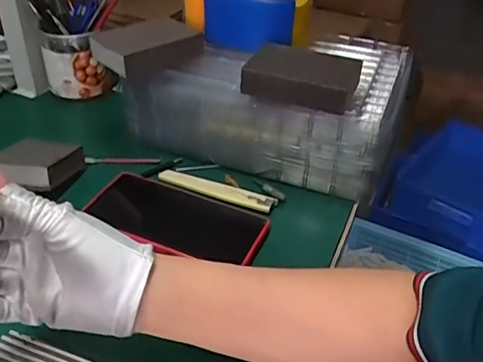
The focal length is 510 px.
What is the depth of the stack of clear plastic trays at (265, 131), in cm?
57.6
